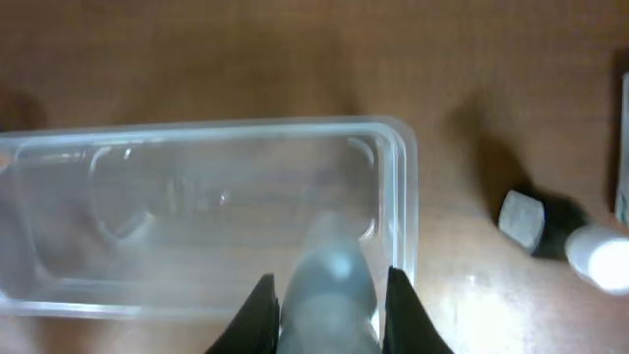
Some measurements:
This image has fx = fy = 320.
**Question:** Work out how far the spot at pixel (489, 233) is from the camera's viewpoint. Answer in cm. Leave out the unit.
**Answer:** 29.2

**Question:** How far does the camera sit from the spot at pixel (351, 329) (cm)? Leave out the unit.
**Answer:** 8.0

**Question:** Now determine: the spot at pixel (192, 277) or the spot at pixel (396, 75), which is farther from the camera?
**Answer:** spot at pixel (192, 277)

**Question:** How far is the spot at pixel (396, 75) to the spot at pixel (456, 323) (cm)? Leave out the unit.
**Answer:** 24.4

**Question:** Guess how far the spot at pixel (476, 265) is from the lens. Answer in cm. Leave out the unit.
**Answer:** 29.8

**Question:** the depth at the spot at pixel (153, 226) (cm)? Leave out the unit.
**Answer:** 32.9

